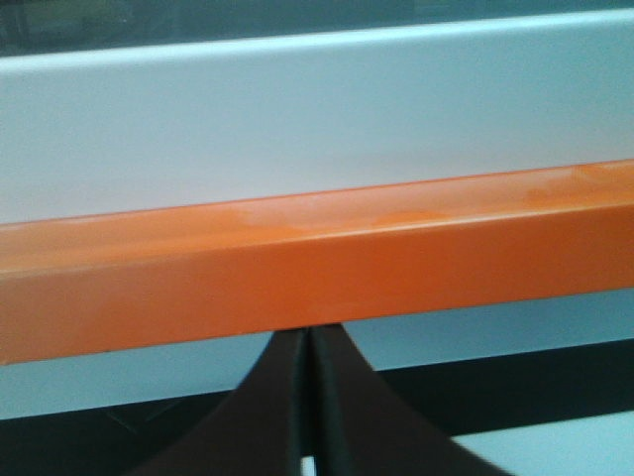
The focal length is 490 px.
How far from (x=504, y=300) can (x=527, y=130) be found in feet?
0.152

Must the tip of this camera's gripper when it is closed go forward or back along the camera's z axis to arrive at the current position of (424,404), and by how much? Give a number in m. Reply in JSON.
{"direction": "forward", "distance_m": 0.057}

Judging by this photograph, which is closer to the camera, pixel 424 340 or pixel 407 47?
pixel 407 47

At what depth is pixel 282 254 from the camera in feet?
0.357

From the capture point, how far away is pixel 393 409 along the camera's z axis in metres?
0.074

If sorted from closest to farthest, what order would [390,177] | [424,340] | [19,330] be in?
[19,330], [390,177], [424,340]

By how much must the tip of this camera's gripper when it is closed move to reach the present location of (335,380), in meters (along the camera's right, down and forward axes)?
(0.005, -0.002, -0.038)

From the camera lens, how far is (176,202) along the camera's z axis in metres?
0.131

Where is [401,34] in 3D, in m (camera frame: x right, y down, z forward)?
(0.023, -0.044, 0.119)

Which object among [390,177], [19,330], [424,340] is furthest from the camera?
[424,340]

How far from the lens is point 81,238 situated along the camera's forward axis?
0.117 meters

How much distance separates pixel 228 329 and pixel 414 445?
5.7cm

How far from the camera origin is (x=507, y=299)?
0.381 ft

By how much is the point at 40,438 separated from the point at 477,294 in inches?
6.22

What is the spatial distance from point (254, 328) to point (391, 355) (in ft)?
0.269

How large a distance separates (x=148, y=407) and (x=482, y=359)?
122 mm

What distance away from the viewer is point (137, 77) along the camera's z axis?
11.6 centimetres

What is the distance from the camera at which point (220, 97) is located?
11.9 centimetres

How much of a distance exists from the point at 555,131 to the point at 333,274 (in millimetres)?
73

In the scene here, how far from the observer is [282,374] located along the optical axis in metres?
0.084

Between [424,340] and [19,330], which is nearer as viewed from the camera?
[19,330]

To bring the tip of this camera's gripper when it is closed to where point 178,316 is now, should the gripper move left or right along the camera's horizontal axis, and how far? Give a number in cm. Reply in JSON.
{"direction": "left", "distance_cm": 2.9}

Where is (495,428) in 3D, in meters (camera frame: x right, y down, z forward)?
(0.073, 0.083, 0.191)

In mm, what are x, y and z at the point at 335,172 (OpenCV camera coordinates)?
(8, -11, 131)

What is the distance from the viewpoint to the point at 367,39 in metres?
0.119

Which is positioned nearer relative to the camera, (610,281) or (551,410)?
(610,281)

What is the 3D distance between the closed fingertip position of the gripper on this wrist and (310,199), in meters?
0.035
